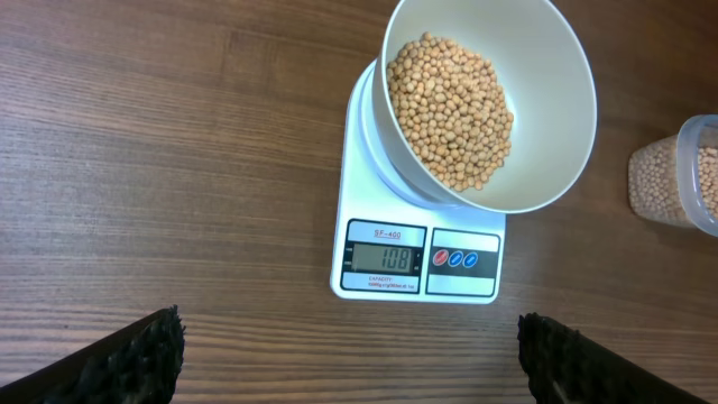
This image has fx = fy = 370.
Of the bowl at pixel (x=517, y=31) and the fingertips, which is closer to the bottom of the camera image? the fingertips
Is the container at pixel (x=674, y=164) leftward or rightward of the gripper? right
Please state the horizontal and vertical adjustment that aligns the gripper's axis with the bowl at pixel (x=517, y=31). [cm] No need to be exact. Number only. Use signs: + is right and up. (12, 7)
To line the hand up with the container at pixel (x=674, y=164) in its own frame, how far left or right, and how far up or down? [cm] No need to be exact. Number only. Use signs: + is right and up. (30, -5)
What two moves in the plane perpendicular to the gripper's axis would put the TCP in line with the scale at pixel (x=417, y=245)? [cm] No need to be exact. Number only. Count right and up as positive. (5, -9)
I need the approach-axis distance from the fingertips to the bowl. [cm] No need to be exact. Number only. 24
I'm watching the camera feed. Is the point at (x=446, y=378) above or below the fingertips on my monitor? below
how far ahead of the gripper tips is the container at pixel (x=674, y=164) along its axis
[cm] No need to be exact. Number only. 26
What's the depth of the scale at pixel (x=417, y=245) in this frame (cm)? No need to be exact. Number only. 30
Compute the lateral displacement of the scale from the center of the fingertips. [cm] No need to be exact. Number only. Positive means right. 5
